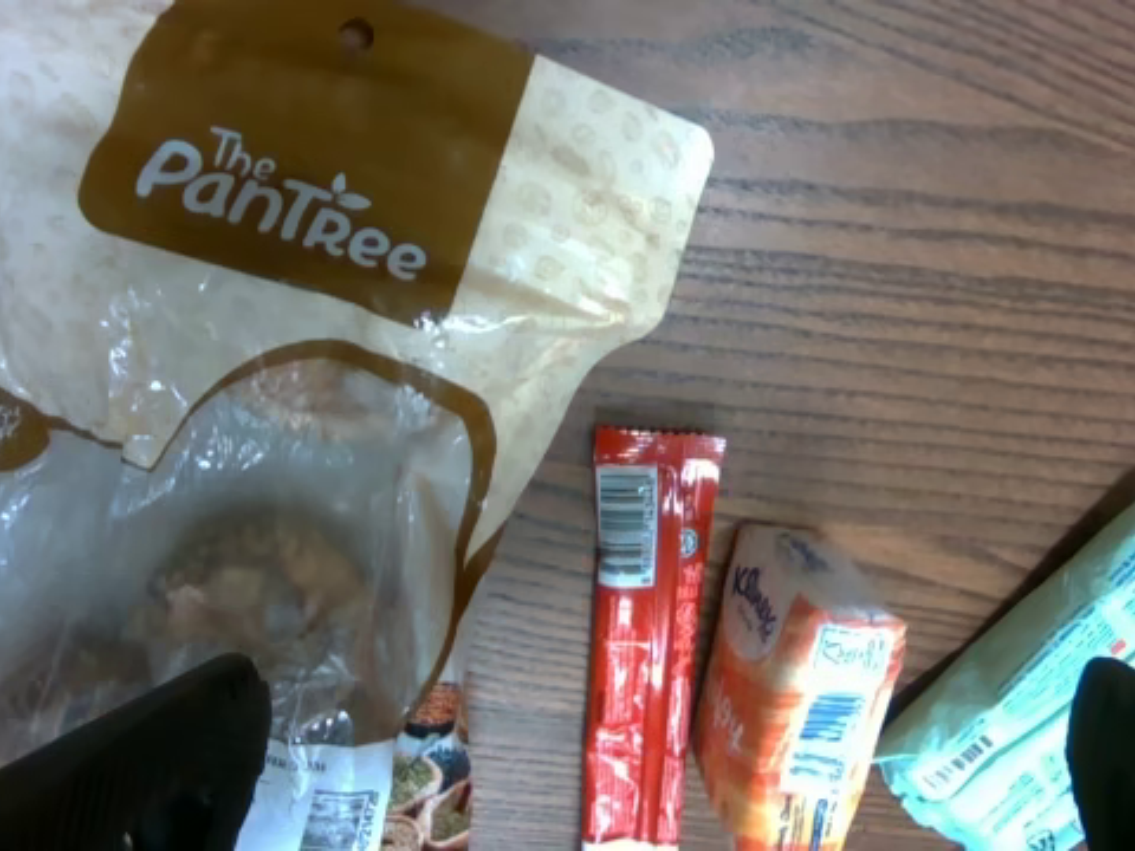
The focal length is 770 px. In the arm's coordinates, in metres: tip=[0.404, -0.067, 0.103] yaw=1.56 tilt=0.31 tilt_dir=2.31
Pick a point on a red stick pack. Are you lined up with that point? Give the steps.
Red stick pack: pixel (653, 469)
Spot straight below the gripper: (558, 456)
Error right in the image: about 0.024 m
Error up in the image: about -0.002 m
Image right, in the arm's axes = (cos(yaw), sin(yaw)) = (cos(1.56), sin(1.56)) = (0.011, 1.000)
Image up, in the arm's axes = (-sin(yaw), cos(yaw)) = (-1.000, 0.011)
Move = error right * image right + error up * image up = 0.024 * (0.011, 1.000) + (-0.002) * (-1.000, 0.011) = (0.002, 0.024) m
Target = tip + move = (0.404, -0.067) + (0.002, 0.024) = (0.406, -0.043) m
Distance to move = sqrt(0.002^2 + 0.024^2) = 0.024 m
Lined up (within 0.02 m)? 0.024 >= 0.02, so no
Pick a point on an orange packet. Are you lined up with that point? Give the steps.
Orange packet: pixel (807, 658)
Spot straight below the gripper: (558, 456)
Error right in the image: about 0.049 m
Error up in the image: about -0.034 m
Image right, in the arm's axes = (cos(yaw), sin(yaw)) = (cos(1.56), sin(1.56)) = (0.011, 1.000)
Image up, in the arm's axes = (-sin(yaw), cos(yaw)) = (-1.000, 0.011)
Move = error right * image right + error up * image up = 0.049 * (0.011, 1.000) + (-0.034) * (-1.000, 0.011) = (0.035, 0.049) m
Target = tip + move = (0.404, -0.067) + (0.035, 0.049) = (0.439, -0.018) m
Distance to move = sqrt(0.035^2 + 0.049^2) = 0.060 m
Lined up (within 0.02 m)? 0.060 >= 0.02, so no
